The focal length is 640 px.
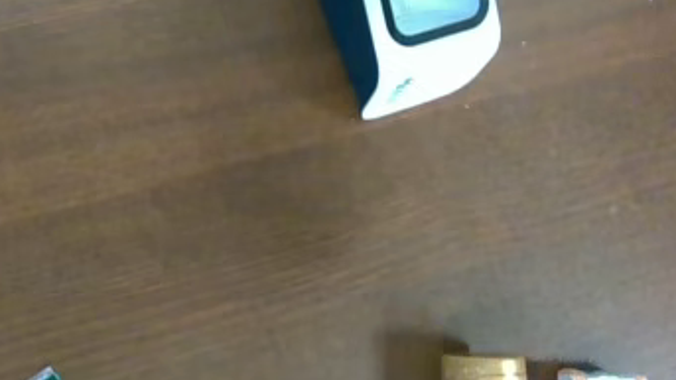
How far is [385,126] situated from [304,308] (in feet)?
0.445

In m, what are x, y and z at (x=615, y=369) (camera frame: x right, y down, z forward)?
(0.185, 0.122, 0.467)

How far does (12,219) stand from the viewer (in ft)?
1.131

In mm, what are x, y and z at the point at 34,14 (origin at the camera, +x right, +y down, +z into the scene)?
(-189, -110, 376)

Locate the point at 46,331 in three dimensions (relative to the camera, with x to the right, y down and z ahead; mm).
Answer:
(-164, 80, 338)

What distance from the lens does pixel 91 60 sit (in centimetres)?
38.3

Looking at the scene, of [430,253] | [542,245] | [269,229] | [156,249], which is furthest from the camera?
[542,245]

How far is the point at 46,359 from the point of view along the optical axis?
0.335 meters

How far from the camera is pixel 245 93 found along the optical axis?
1.361 feet

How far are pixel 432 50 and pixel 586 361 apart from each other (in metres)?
0.236

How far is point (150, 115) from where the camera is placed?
0.389 meters

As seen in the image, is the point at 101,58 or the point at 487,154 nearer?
the point at 101,58

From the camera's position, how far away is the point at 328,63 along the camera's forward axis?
0.441 metres

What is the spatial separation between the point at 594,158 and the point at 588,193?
28 mm

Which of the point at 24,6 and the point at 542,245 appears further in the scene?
the point at 542,245

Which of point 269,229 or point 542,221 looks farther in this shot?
point 542,221

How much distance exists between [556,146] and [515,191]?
0.051m

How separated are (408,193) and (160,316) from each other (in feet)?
0.599

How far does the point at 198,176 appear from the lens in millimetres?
391

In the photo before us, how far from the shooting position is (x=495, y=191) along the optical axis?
465 millimetres

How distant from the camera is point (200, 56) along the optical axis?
40.9cm

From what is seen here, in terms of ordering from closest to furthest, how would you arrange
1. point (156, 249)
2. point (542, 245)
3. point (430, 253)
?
point (156, 249) → point (430, 253) → point (542, 245)

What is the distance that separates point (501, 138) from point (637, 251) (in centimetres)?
12.7
